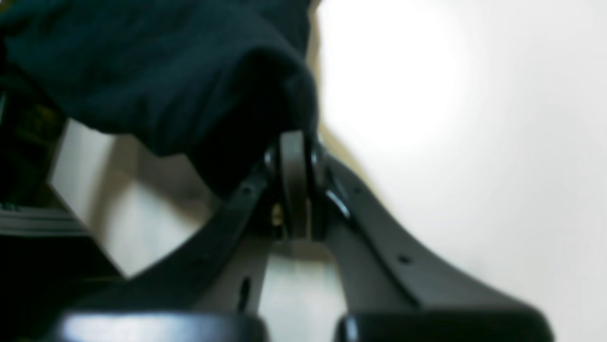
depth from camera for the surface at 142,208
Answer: 10.6 in
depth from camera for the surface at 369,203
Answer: 3.0 in
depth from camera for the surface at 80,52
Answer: 6.1 in
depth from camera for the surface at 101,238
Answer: 12.0 in
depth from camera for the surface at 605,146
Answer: 3.8 in
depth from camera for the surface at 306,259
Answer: 6.2 in
